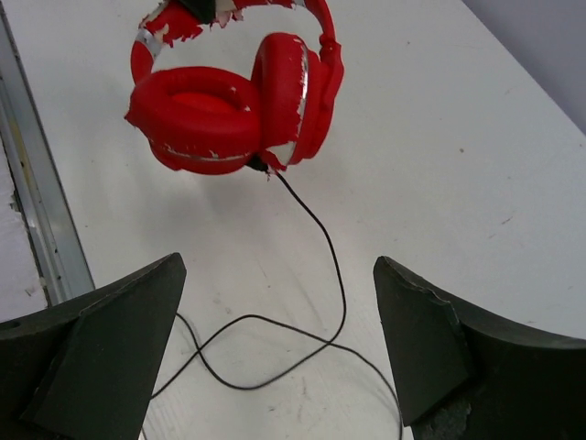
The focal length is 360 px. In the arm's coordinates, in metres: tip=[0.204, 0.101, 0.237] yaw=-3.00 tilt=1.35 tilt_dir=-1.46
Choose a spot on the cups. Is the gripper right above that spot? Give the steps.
Cups: pixel (211, 120)
Spot straight below the gripper: (248, 342)
Gap right in the picture ≈ -0.039 m
Gap up in the picture ≈ 0.100 m
Picture right, in the arm's axes = (cos(yaw), sin(yaw)) = (cos(-3.00), sin(-3.00)) = (-0.990, -0.141)
Picture up, in the arm's axes = (-sin(yaw), cos(yaw)) = (0.141, -0.990)
Move = gap right × picture right + gap up × picture up = -0.039 × (-0.990, -0.141) + 0.100 × (0.141, -0.990) = (0.053, -0.094) m
New position = tip + move = (0.204, 0.101) + (0.053, -0.094) = (0.257, 0.007) m
Distance to move = √(0.053² + (-0.094)²) = 0.108 m
Lined up (within 0.02 m)? 0.108 ≥ 0.02, so no
